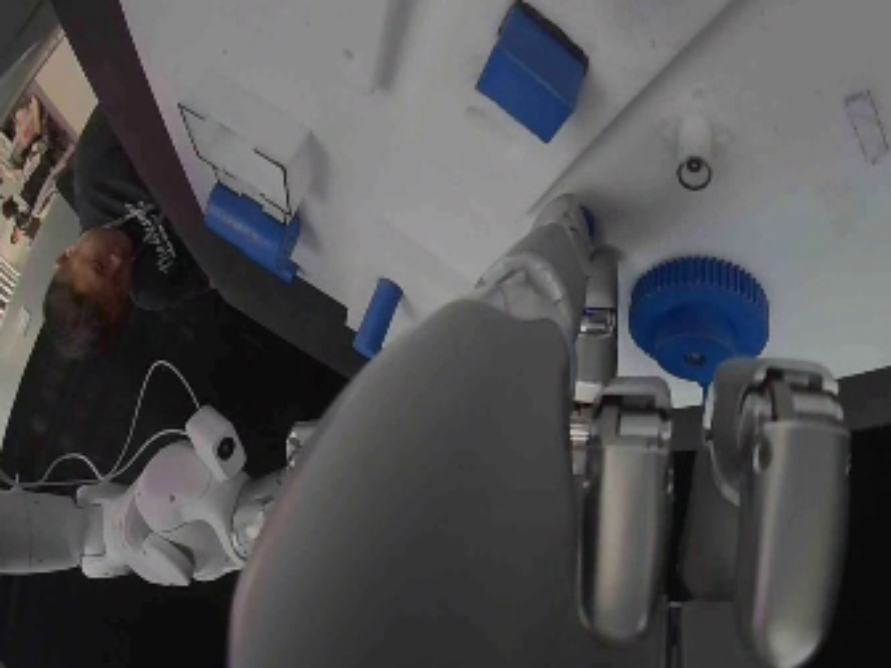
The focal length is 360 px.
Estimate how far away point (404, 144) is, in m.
0.13
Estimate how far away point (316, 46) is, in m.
0.10
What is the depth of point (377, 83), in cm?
11.0
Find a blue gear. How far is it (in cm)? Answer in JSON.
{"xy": [685, 316], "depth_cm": 12.5}
